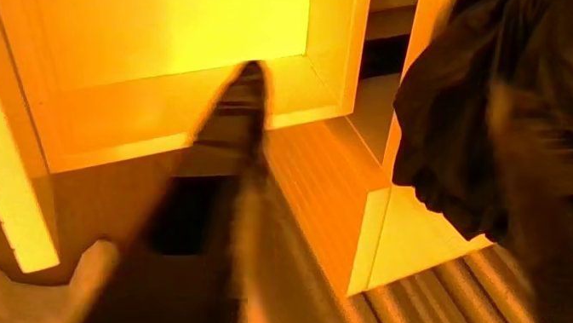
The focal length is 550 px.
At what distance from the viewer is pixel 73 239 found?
0.86 m

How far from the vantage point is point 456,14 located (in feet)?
0.87

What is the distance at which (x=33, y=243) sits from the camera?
0.28m

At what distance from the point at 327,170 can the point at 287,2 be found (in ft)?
0.42

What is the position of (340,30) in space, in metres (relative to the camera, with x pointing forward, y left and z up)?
(0.349, -0.036, 0.085)

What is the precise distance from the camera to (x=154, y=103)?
36.5 centimetres

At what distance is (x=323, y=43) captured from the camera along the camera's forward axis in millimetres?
374

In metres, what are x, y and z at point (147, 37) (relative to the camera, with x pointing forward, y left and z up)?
(0.356, 0.089, 0.081)

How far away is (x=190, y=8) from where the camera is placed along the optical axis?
352 mm

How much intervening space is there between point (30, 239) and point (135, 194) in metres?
0.59

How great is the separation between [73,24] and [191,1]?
71 millimetres

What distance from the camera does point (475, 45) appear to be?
9.81 inches

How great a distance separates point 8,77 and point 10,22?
0.03 m

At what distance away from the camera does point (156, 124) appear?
0.36 m

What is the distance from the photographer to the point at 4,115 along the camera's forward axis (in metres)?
0.23

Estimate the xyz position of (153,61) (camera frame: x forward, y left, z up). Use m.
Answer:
(0.369, 0.087, 0.067)

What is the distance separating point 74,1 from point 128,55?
0.05 meters

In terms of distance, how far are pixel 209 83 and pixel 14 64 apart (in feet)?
0.46
